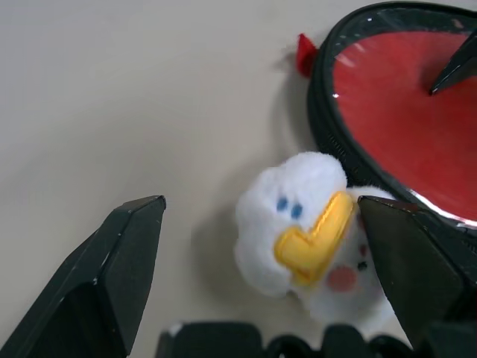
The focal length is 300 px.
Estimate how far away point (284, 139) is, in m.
0.15
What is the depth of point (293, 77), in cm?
17.8
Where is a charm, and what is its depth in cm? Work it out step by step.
Position in the image: (305, 224)
Edges: (314, 151), (314, 318)
Apparent span = 318 - 151 = 167 px
True span ≈ 6.0 cm
Depth = focal length × true span / apparent span = 300 × 6.0 / 167 = 10.8 cm
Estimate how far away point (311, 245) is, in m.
0.10
